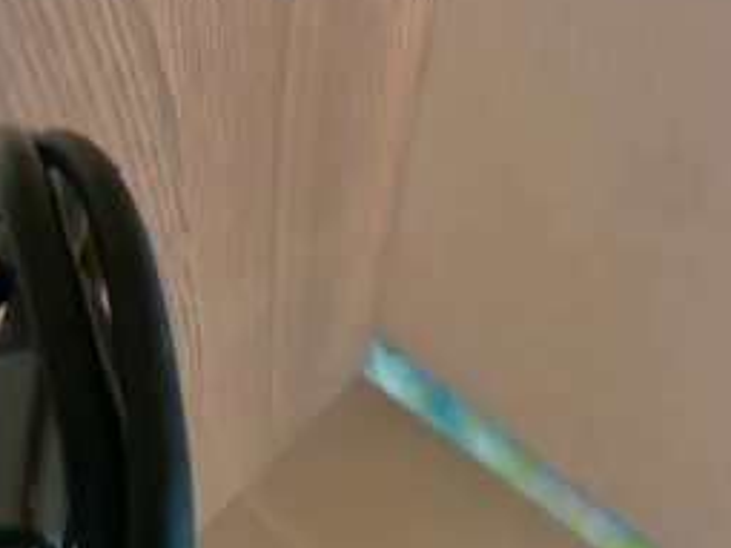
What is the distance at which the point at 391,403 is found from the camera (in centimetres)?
110.6

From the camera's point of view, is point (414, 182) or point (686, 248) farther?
point (414, 182)

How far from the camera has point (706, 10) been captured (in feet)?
1.95

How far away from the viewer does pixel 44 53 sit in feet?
1.33

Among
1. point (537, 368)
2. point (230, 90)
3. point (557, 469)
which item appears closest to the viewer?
point (230, 90)

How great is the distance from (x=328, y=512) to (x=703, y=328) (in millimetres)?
445

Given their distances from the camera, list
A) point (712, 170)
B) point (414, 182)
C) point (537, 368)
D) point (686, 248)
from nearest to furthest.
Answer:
point (712, 170) < point (686, 248) < point (414, 182) < point (537, 368)

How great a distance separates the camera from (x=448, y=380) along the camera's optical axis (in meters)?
1.04

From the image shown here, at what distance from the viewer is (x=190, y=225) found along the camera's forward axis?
1.971ft

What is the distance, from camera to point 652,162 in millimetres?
687

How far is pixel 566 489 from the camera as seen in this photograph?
102.4cm

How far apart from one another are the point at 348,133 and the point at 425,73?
93mm

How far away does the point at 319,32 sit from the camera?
59.7 centimetres

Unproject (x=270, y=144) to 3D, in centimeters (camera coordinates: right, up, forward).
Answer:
(-6.5, 8.6, 62.8)

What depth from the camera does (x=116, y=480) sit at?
8.5 centimetres

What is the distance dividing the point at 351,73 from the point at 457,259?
27.2cm

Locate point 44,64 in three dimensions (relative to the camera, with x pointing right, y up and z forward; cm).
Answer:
(-14.6, 9.6, 41.1)

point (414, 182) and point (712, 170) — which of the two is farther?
point (414, 182)

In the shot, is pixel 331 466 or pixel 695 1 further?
pixel 331 466

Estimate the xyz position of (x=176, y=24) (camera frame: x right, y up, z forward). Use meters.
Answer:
(-0.097, 0.127, 0.475)

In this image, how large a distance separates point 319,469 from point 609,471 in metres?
0.30

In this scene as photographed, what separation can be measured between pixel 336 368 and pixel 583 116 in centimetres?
42.7

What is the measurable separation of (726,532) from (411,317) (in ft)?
1.13
